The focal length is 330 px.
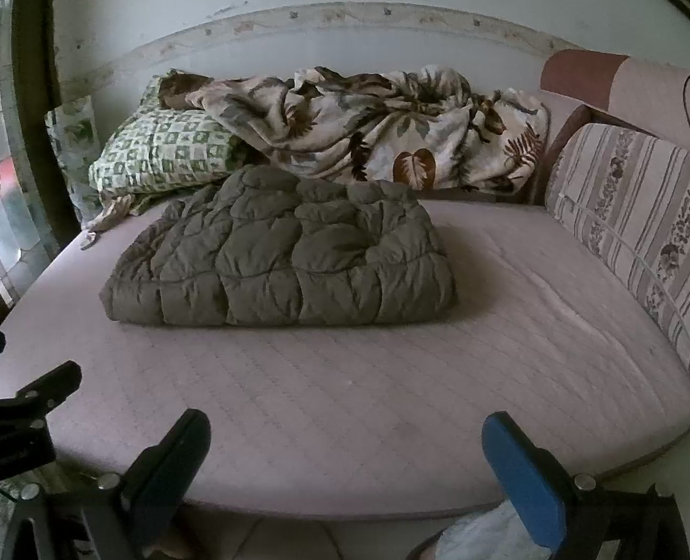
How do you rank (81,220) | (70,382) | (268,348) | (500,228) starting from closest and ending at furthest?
(70,382) → (268,348) → (500,228) → (81,220)

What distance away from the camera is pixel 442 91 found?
0.848 m

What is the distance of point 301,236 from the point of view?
43.7cm

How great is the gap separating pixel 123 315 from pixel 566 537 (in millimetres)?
535

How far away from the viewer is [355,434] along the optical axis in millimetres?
313

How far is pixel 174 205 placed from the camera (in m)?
0.607

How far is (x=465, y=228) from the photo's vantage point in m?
0.670

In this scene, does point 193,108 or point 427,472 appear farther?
point 193,108

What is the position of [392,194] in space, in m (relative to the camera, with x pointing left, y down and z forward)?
(-0.087, -0.160, 0.590)

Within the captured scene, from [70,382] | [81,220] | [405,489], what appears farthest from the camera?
[81,220]

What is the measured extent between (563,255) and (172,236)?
780 millimetres

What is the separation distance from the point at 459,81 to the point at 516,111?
19.3 centimetres

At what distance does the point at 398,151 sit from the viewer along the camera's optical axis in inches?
31.43

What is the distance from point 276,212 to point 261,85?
0.644 meters

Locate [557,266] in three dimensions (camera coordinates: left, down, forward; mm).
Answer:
(-435, -38, 569)

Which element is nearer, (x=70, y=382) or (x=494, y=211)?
(x=70, y=382)

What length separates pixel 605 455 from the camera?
0.251 meters

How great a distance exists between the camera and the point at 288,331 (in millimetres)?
434

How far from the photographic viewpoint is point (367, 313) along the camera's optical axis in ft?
1.340

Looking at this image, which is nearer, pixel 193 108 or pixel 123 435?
pixel 123 435

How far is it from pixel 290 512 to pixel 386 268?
0.304 m

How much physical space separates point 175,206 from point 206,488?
54.3 cm

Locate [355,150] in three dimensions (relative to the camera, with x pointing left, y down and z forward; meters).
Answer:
(-0.027, -0.336, 0.801)
